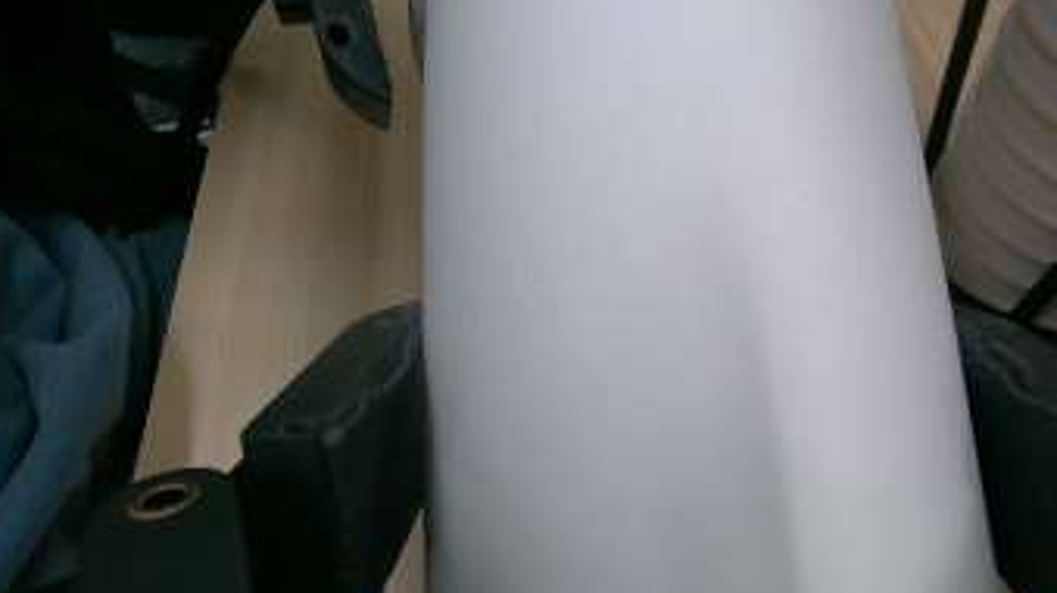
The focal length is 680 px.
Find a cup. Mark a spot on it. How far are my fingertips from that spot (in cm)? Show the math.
Where the fingertips would meet: at (672, 348), depth ≈ 11.2 cm
Cup: at (693, 323), depth ≈ 7.1 cm
Ahead = object depth - fingertip depth = 7.1 - 11.2 = -4.1 cm
Right of the fingertips ≈ -0.1 cm
Down from the fingertips ≈ -0.5 cm
Distance = √(ahead² + right² + down²) = √((-4.1)² + (-0.1)² + (-0.5)²) = 4.1 cm
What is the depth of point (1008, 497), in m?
0.076
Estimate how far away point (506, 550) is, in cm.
6.9
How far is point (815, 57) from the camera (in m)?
0.080
